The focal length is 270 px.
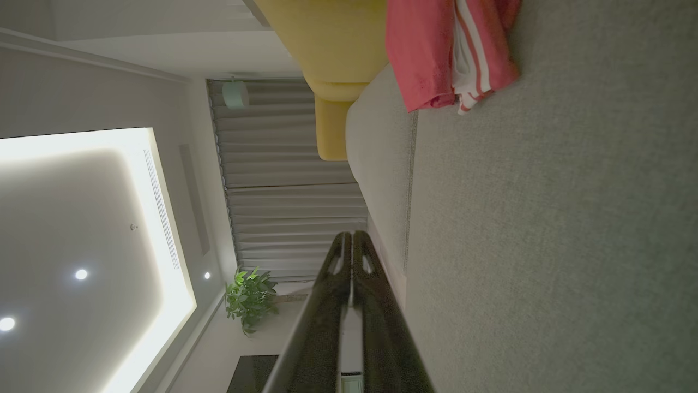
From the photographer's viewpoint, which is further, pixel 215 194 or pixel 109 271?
pixel 215 194

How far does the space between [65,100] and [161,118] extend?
0.98m

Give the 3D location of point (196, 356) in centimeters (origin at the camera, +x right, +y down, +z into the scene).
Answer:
(-158.0, 141.6, 275.2)

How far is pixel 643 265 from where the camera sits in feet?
0.33

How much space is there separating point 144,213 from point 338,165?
2.17 meters

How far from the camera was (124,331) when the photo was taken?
202.0 centimetres

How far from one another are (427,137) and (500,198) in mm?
171

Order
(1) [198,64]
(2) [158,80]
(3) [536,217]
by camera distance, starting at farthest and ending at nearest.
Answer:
(2) [158,80] → (1) [198,64] → (3) [536,217]

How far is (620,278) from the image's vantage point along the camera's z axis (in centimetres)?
10.9

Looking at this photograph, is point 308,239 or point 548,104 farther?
point 308,239

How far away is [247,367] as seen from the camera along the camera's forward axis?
8.702 ft

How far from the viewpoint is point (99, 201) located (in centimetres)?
189.1

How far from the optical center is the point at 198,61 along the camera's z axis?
85.96 inches

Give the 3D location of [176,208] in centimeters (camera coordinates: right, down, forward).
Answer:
(-186.6, -11.9, 290.8)

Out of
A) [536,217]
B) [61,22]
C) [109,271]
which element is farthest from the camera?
[109,271]

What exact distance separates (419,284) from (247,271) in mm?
3672

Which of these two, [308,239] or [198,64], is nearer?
[198,64]

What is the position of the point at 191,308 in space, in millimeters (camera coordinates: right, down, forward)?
(-1649, 930, 2807)

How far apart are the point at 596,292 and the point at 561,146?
0.07 meters

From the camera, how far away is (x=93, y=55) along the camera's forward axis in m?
1.84

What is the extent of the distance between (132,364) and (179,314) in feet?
2.09

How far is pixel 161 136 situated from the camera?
2695 millimetres

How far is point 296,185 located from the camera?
143.05 inches
